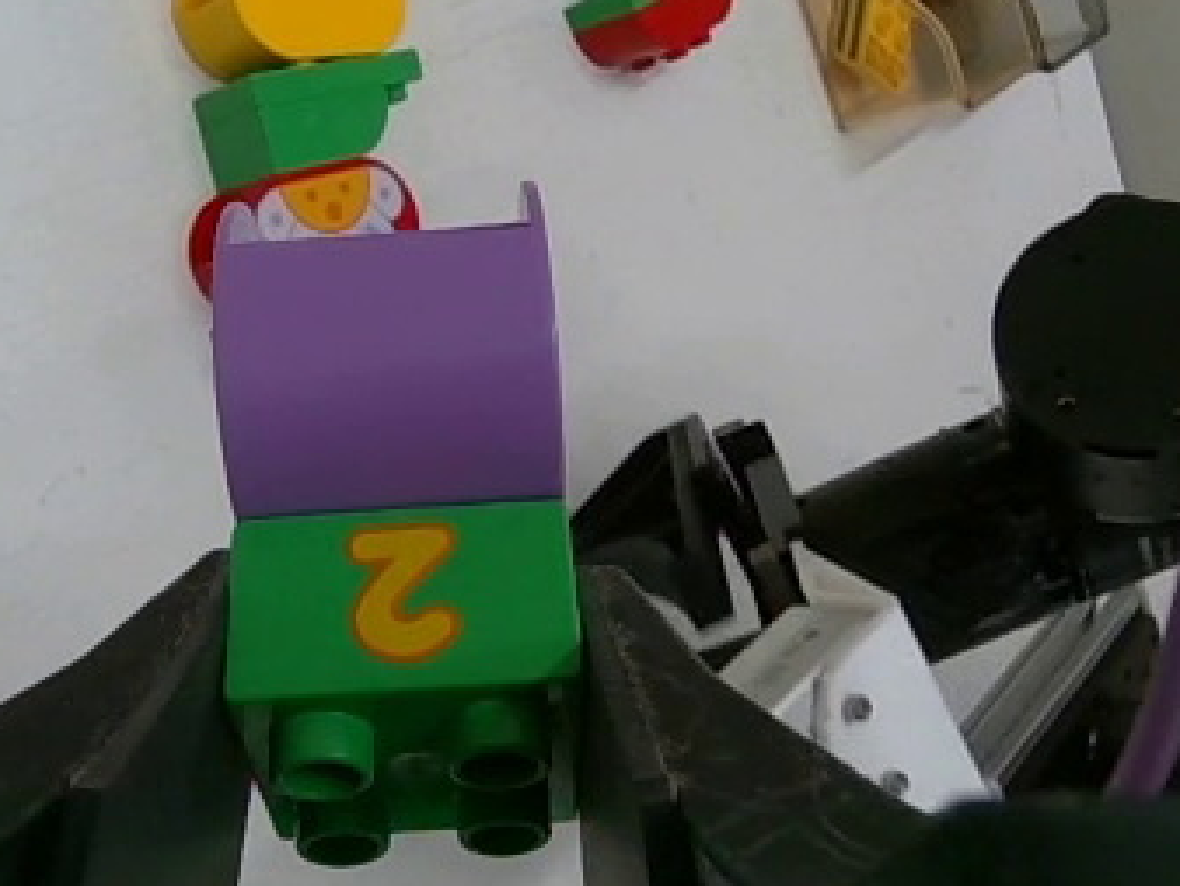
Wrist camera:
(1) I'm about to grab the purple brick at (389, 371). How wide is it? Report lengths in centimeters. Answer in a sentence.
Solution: Side to side, the width of the purple brick at (389, 371) is about 3.1 cm.
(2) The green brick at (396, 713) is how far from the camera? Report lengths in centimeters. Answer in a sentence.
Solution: In camera coordinates, the green brick at (396, 713) has a depth of 12.2 cm.
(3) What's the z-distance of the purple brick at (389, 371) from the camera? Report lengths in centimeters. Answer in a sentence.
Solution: The purple brick at (389, 371) appears at a camera distance of 12.7 cm.
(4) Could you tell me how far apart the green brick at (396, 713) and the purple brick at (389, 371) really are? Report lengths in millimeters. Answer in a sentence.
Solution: Measured in 3D, the distance from the green brick at (396, 713) to the purple brick at (389, 371) is 31 mm.
